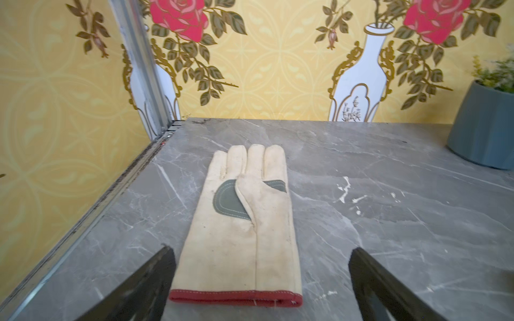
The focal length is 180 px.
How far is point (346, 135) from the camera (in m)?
0.43
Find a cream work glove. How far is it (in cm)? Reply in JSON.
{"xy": [244, 222], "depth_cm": 23.1}
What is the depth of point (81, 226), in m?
0.26
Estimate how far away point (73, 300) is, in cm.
17.5
